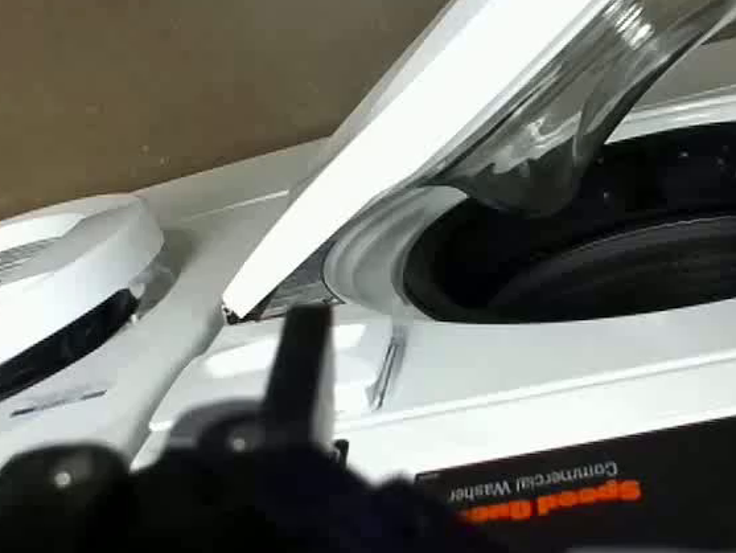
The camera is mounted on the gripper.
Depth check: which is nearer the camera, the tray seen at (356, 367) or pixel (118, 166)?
The tray seen at (356, 367).
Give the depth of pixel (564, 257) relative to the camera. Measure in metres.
About 0.992 m.
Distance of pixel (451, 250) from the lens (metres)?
About 0.880 m.
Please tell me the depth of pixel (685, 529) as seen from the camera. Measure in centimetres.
About 39.3 cm.
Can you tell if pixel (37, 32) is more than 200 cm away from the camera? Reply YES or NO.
NO.
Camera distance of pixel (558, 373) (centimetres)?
About 51.5 cm.
